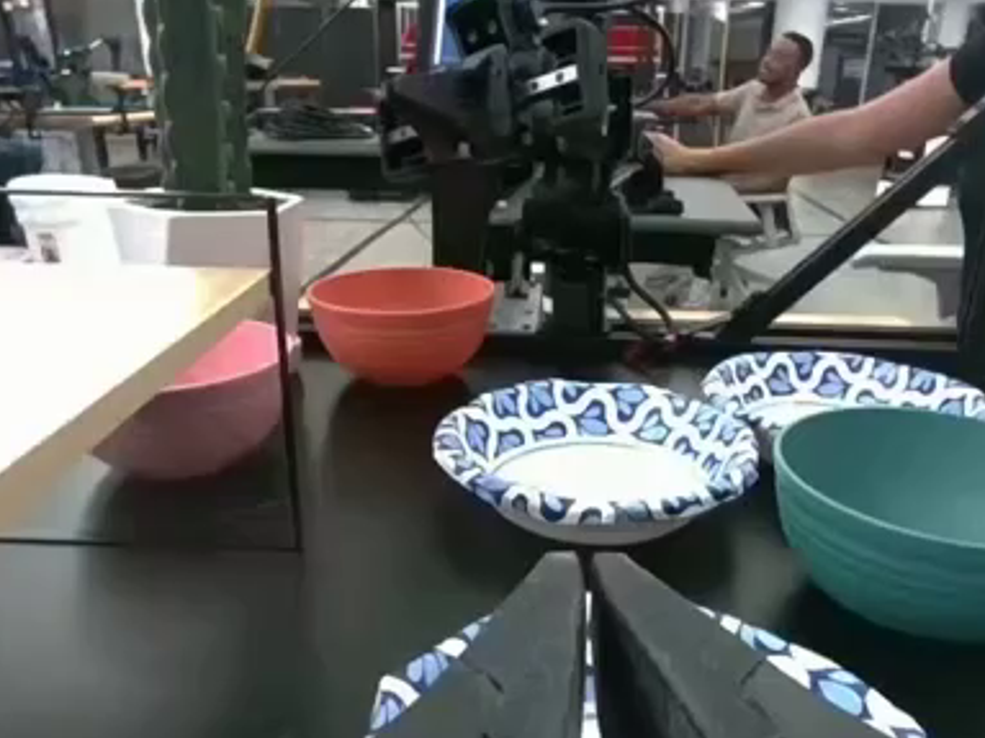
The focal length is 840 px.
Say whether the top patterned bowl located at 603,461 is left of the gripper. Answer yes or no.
No

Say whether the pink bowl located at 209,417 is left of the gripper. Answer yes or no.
Yes

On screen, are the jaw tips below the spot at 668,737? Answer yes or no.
No

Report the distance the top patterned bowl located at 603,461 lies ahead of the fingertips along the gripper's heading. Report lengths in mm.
404 millimetres

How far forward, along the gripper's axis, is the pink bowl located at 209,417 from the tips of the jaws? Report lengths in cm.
36.8 centimetres

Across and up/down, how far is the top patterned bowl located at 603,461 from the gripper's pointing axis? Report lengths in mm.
47 millimetres to the right; 139 millimetres down

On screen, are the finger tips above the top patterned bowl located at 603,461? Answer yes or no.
No

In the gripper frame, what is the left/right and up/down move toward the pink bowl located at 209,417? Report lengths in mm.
189 millimetres to the left; 98 millimetres down

